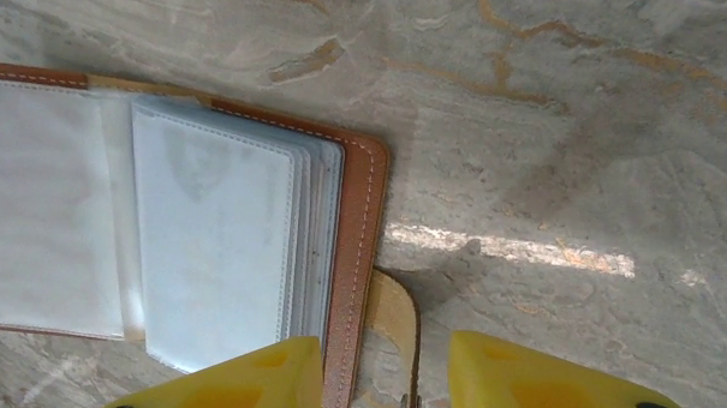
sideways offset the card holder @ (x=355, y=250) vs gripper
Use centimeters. Left 0.8 centimeters.
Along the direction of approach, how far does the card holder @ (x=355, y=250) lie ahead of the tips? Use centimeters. ~4.7 centimeters.
